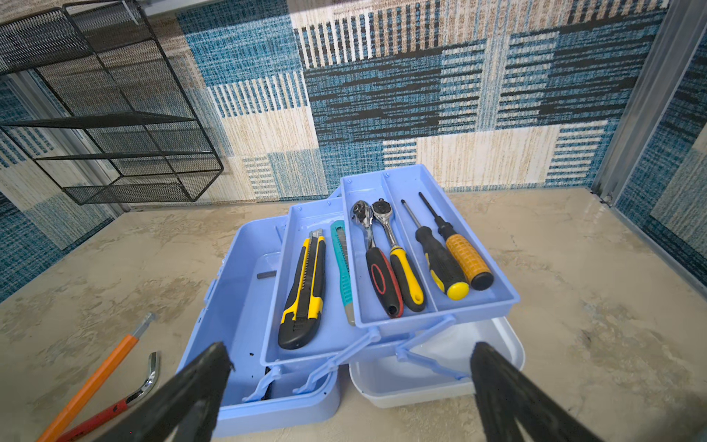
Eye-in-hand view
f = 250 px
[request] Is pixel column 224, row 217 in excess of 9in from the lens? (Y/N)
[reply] Y
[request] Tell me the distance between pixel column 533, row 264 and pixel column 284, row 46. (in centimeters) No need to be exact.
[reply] Close to 54cm.
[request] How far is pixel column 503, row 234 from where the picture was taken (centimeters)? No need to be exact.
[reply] 41cm.
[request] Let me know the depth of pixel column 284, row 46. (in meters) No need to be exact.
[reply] It's 0.46m away.
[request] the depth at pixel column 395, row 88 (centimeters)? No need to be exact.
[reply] About 47cm from the camera.
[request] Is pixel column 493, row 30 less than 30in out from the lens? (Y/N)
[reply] Y
